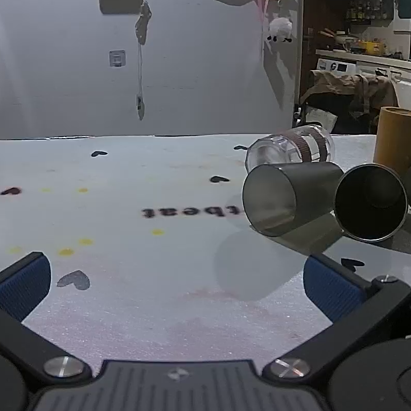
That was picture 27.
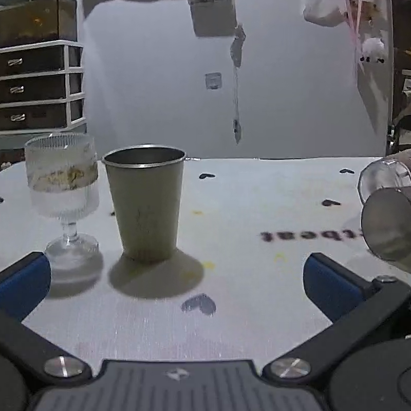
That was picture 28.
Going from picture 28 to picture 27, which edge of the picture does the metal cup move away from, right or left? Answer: left
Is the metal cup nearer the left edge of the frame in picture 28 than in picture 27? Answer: yes
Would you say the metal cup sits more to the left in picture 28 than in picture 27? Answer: yes
